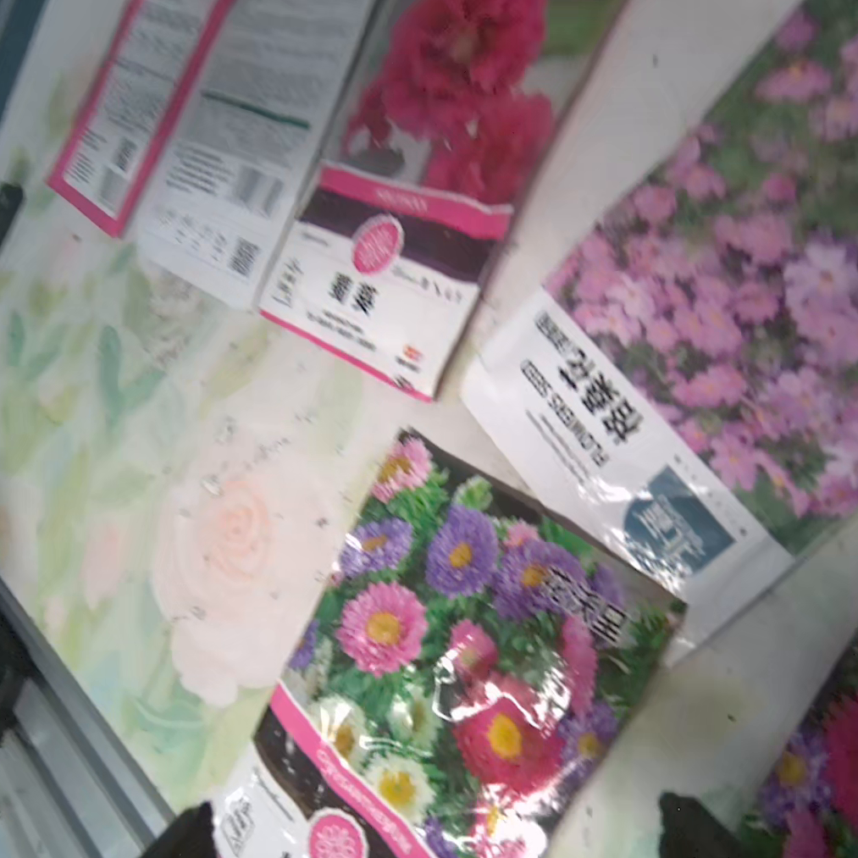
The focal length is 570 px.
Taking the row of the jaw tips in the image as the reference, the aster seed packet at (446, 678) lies above it.
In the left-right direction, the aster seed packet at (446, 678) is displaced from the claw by 0.6 cm right.
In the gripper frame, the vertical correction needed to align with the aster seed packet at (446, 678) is 4.5 cm down.
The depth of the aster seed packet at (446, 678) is 18.8 cm.
